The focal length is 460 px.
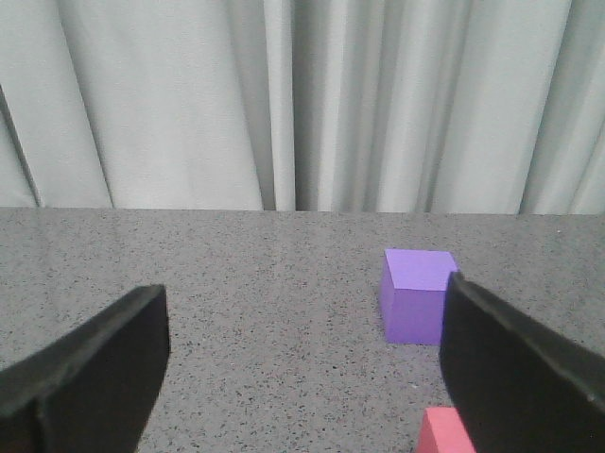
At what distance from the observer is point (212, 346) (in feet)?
1.310

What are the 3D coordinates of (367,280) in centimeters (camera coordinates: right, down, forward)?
(6.8, 8.0, 49.0)

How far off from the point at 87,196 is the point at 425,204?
0.463 m

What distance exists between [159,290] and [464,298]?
0.212ft

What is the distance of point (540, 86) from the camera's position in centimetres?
55.3

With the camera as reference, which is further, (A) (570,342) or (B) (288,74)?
(B) (288,74)

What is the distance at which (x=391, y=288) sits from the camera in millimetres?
395

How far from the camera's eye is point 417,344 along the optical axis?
407 millimetres

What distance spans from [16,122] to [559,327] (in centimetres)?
61.9

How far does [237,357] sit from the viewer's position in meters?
0.389

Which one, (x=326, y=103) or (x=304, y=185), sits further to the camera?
(x=304, y=185)

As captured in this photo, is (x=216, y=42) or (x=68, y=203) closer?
(x=216, y=42)

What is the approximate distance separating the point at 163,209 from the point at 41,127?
0.170 m

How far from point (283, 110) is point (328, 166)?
9.9cm

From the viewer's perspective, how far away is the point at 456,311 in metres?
0.100

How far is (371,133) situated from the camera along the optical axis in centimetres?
62.9

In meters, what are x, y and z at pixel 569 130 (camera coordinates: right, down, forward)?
(0.333, -0.094, 0.585)

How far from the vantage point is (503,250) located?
55.3 centimetres

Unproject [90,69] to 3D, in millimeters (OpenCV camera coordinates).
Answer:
(-252, -161, 552)

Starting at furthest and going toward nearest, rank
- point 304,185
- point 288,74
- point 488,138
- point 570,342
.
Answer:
point 304,185 > point 488,138 > point 288,74 > point 570,342

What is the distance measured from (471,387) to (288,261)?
1.404 ft

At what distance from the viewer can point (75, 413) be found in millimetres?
70

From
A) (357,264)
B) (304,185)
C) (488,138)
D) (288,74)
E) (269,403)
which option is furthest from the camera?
(304,185)
